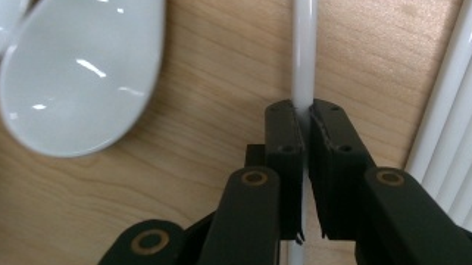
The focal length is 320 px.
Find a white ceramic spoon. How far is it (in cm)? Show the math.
Pixel: (80, 68)
Edge pixels: (14, 39), (162, 46)
Size in pixels = sqrt((162 - 14)^2 + (46 - 39)^2) = 148 px
Actual size ≈ 4.3 cm
Depth = focal length * actual size / size in pixels = 320 * 4.3 / 148 = 9.3 cm
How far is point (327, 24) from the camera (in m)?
0.105
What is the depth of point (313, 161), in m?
0.089
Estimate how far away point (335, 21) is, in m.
0.104
